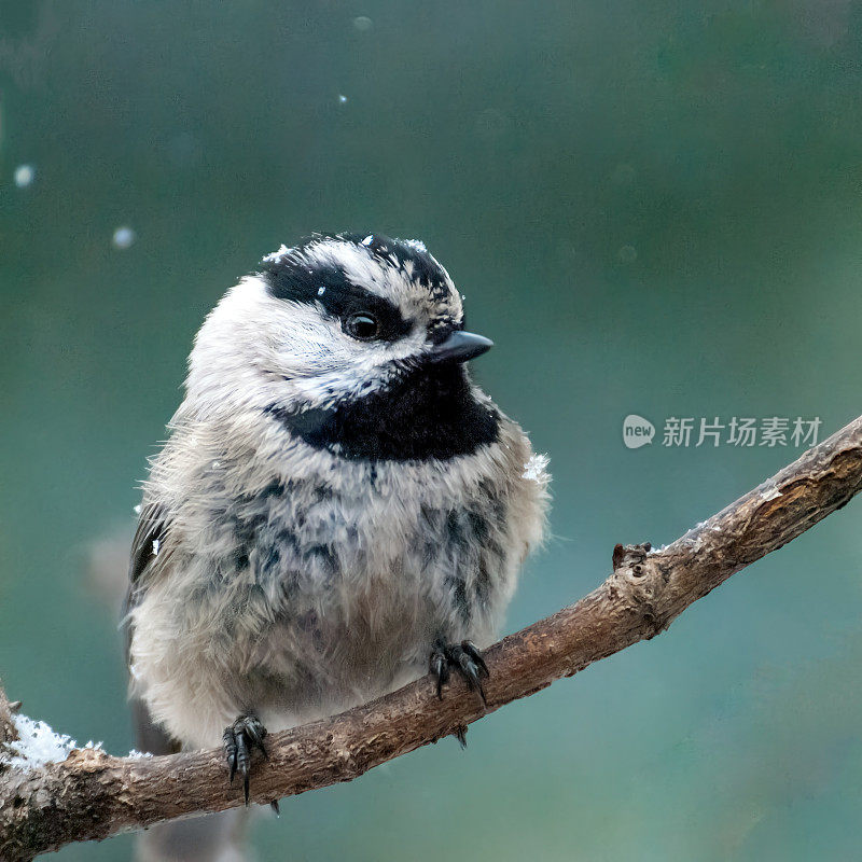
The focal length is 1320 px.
Tell me the width of the bird in the real world. Answer: 5.4 centimetres wide.
